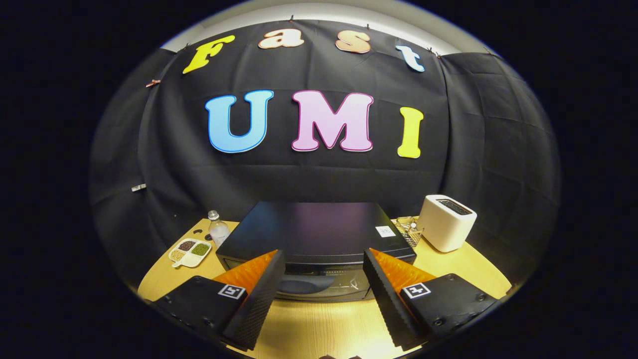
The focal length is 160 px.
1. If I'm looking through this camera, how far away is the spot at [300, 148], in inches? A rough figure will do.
~26 inches
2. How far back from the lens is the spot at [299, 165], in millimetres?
~679 millimetres
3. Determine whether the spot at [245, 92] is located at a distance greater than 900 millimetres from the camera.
no
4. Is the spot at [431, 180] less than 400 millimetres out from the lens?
no
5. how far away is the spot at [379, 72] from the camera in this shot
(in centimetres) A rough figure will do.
~59 centimetres
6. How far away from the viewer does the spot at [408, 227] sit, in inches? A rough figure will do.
~19 inches
